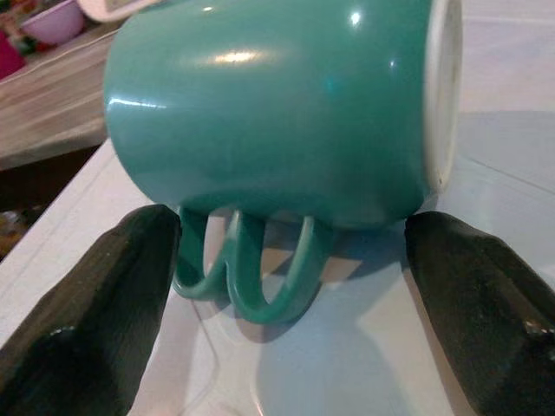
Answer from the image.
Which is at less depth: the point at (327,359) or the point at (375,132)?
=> point at (375,132)
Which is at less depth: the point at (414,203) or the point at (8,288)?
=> point at (414,203)
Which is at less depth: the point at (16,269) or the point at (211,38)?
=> point at (211,38)
